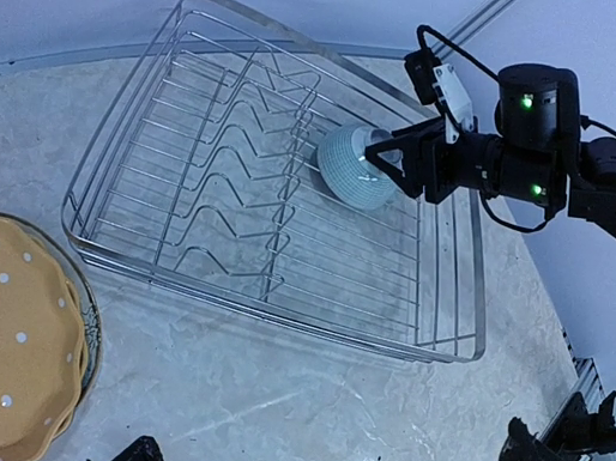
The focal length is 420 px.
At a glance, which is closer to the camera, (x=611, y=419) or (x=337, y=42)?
(x=611, y=419)

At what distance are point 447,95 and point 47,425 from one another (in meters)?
0.419

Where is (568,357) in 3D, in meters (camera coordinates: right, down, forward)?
(0.497, 0.239, 0.677)

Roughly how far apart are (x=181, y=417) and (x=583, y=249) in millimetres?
760

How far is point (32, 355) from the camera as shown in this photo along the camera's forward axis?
24.4 centimetres

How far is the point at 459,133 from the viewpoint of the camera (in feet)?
1.230

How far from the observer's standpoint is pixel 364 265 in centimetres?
50.1

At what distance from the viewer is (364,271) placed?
0.498m

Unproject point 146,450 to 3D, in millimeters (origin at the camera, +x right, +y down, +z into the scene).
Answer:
(-38, 51, 85)

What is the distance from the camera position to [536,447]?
0.075 meters

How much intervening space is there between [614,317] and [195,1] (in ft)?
2.887

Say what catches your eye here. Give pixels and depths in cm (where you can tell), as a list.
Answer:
- bowl (351, 171): 46.5 cm
- rack (277, 310)

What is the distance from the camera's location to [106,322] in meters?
0.334

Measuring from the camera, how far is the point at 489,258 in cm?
64.3

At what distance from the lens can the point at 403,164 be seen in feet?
1.351

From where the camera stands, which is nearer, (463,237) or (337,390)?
(337,390)

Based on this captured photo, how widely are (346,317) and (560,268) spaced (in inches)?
21.94

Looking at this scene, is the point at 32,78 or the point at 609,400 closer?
the point at 32,78
